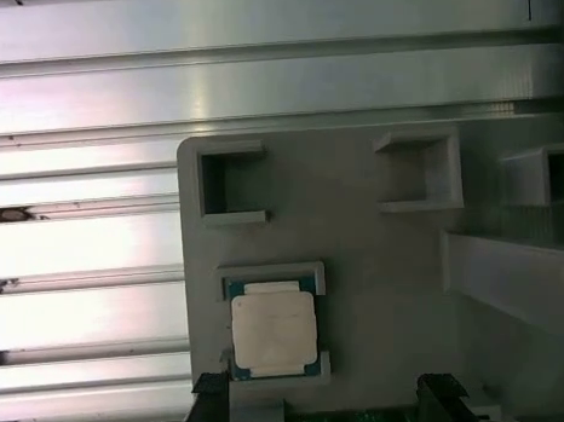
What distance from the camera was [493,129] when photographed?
259 millimetres

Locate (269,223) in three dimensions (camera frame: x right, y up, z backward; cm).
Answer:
(-0.7, -0.7, -26.1)

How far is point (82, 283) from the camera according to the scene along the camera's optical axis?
0.885ft

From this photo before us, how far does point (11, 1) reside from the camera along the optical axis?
0.268 metres

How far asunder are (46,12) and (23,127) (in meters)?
0.065

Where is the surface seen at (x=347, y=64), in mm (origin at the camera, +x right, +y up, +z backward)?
(37, 82, -265)

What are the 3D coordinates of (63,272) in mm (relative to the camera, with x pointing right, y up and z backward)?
(-121, -34, -269)

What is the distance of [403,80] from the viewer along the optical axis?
266mm

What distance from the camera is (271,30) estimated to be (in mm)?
265

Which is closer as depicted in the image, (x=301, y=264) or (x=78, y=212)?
(x=301, y=264)

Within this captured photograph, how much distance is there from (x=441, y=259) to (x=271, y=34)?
156mm

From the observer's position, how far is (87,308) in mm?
269

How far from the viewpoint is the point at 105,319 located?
0.269 metres

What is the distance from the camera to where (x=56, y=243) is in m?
0.269

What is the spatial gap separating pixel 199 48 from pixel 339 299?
0.159 metres

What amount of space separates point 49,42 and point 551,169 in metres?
0.278

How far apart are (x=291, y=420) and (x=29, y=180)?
0.195m

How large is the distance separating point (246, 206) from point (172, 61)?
91mm

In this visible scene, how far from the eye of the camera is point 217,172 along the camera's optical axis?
0.248 metres
